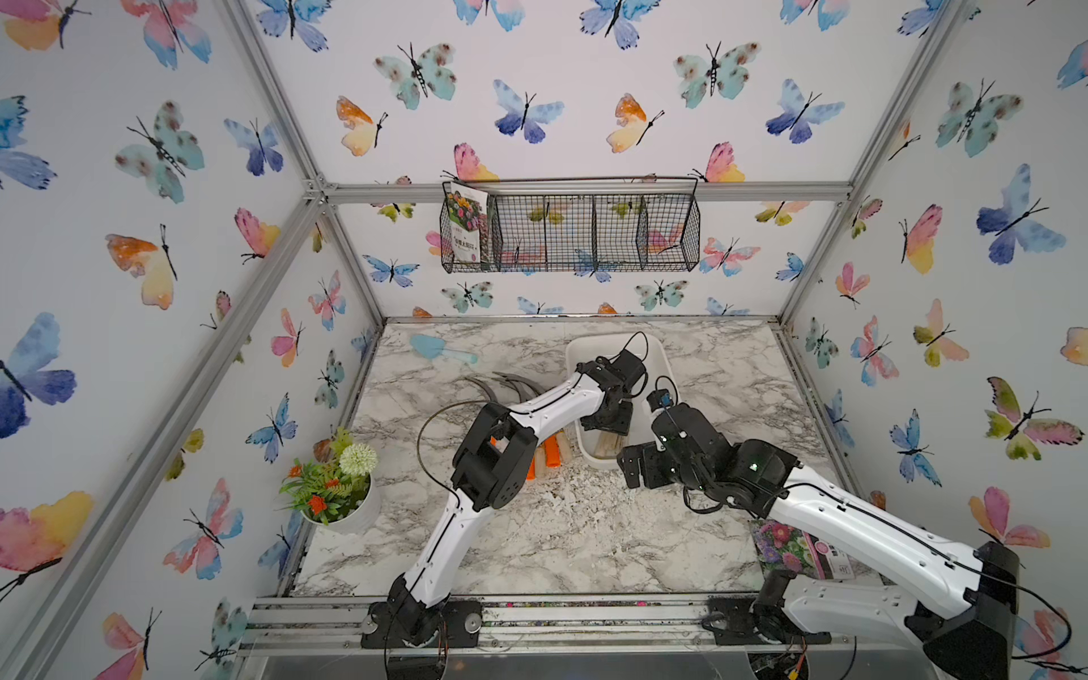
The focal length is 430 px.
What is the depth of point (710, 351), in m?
1.17
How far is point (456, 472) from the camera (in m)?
0.61
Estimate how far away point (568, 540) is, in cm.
84.9
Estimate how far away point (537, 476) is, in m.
0.92
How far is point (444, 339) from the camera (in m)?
1.19
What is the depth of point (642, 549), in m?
0.84
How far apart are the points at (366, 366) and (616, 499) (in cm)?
76.9
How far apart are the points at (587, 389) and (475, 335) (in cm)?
59.5
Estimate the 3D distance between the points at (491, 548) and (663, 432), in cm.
47.5
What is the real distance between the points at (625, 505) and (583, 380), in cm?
34.0
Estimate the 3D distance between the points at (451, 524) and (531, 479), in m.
0.33
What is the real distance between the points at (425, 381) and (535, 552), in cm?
51.3
